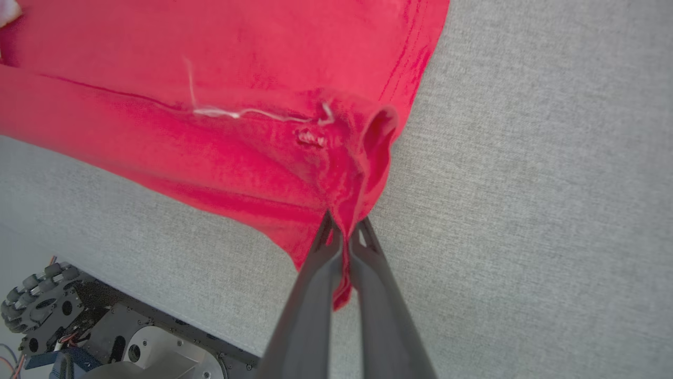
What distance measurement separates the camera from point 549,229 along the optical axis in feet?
0.441

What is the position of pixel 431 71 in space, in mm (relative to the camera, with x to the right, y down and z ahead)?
(56, -67, 148)

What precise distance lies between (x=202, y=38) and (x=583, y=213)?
0.245m

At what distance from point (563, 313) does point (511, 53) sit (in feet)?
0.476

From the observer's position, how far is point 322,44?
147 mm

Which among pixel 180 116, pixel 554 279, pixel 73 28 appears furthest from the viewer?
pixel 73 28

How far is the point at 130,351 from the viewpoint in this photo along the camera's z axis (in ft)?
1.295

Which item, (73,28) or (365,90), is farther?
(73,28)

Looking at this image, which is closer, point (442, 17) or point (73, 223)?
point (442, 17)

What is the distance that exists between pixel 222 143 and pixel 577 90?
0.202 metres

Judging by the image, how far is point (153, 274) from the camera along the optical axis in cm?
18.6

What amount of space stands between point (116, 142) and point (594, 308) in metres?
0.300

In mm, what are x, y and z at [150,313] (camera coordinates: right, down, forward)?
(-278, 189, 380)

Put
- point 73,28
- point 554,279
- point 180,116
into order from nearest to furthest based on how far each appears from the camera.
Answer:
1. point 554,279
2. point 180,116
3. point 73,28

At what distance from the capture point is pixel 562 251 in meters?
0.133

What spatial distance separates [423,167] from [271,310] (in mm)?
129

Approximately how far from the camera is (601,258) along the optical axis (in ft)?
0.426

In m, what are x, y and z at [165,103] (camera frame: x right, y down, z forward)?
(-0.104, -0.052, 0.156)

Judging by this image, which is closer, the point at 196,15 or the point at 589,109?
the point at 589,109

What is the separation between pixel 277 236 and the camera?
153mm

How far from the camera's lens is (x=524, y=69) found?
0.141 meters

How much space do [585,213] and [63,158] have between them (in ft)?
1.171

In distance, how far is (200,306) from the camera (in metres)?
0.178
